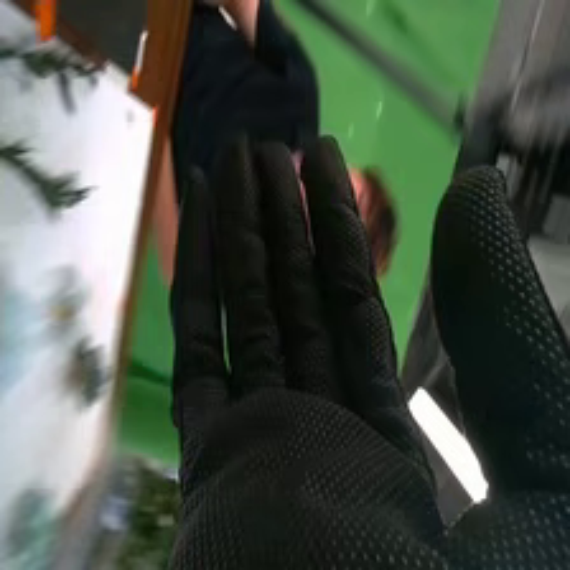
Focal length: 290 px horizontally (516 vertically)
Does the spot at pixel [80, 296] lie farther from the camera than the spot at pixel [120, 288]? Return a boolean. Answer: false
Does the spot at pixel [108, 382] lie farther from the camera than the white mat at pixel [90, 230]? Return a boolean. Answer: true
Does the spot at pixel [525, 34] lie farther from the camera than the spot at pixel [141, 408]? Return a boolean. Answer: true
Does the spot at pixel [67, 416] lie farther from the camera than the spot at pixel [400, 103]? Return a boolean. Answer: false
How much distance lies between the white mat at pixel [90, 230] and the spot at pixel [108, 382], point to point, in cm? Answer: My estimate is 15.8 cm.
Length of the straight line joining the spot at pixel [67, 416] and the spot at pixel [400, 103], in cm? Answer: That's roughly 143.8 cm.
